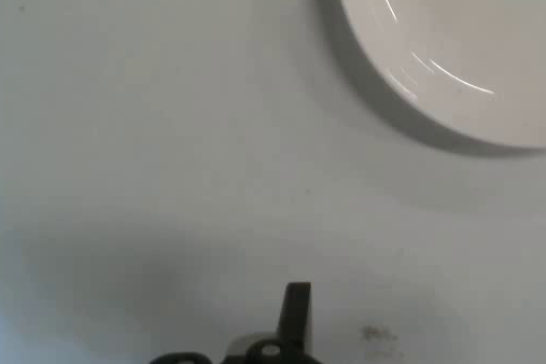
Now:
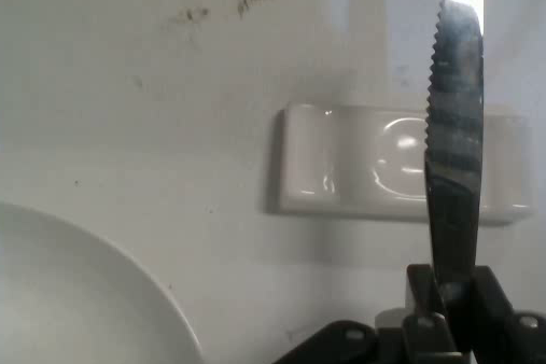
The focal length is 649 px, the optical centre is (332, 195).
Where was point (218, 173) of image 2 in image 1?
out of view
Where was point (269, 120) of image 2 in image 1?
out of view
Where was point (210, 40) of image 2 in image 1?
out of view
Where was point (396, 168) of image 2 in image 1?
out of view
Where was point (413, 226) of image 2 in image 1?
out of view
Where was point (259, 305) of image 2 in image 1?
out of view
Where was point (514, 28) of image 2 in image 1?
out of view
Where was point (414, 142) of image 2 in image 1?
out of view
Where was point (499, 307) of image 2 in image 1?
on the gripper
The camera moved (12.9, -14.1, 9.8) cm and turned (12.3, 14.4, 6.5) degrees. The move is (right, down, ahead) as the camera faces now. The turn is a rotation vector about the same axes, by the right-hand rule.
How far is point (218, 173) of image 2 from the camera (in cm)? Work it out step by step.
Same point in image 1: out of view, so can't triangulate
Estimated depth ≈ 26.6 cm
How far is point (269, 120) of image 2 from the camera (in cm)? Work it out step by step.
Same point in image 1: out of view, so can't triangulate
Estimated depth ≈ 27.3 cm
